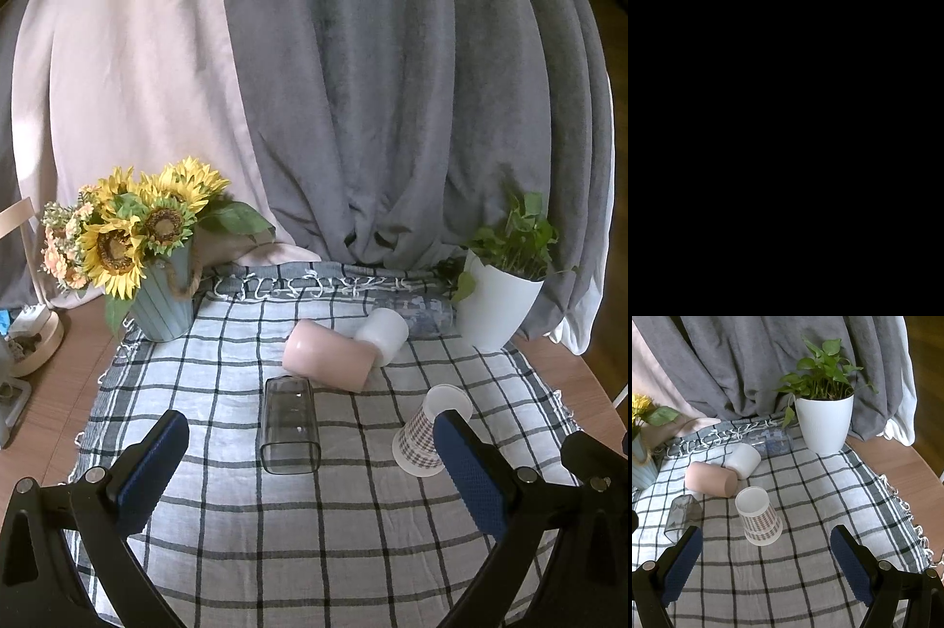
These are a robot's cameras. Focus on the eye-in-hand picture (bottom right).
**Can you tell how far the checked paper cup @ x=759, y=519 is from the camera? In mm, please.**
approximately 257 millimeters

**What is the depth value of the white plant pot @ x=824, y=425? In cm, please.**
approximately 38.1 centimeters

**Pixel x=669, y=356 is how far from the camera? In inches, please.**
approximately 13.0 inches

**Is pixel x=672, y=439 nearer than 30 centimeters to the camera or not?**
no

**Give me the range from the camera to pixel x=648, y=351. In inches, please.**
approximately 13.4 inches

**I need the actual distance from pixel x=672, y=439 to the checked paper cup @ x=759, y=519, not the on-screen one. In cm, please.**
approximately 45.9 centimeters

